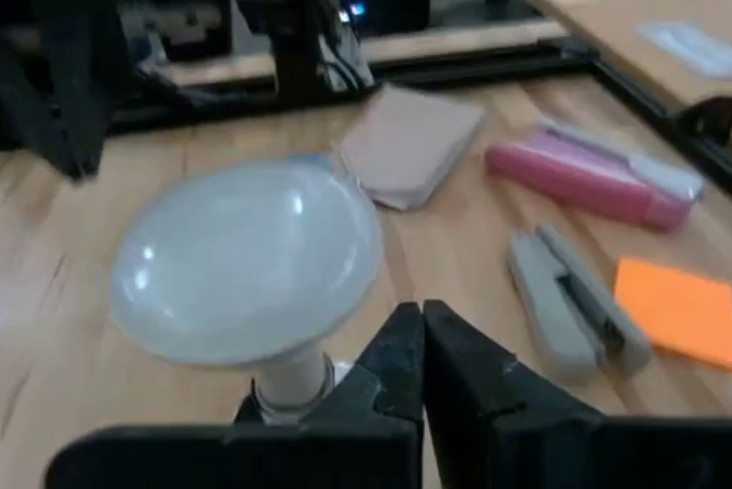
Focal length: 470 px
Physically, the grey stapler at <589, 333> is about 4 inches in length.
The camera sees the grey stapler at <589, 333> at a depth of 12 inches.
